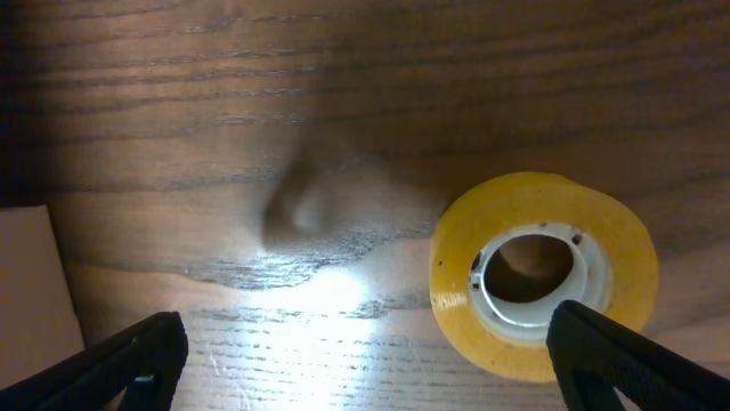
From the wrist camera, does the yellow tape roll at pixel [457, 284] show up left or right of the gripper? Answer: From what I can see, right.
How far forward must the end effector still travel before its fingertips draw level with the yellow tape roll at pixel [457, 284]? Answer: Close to 1 centimetre.
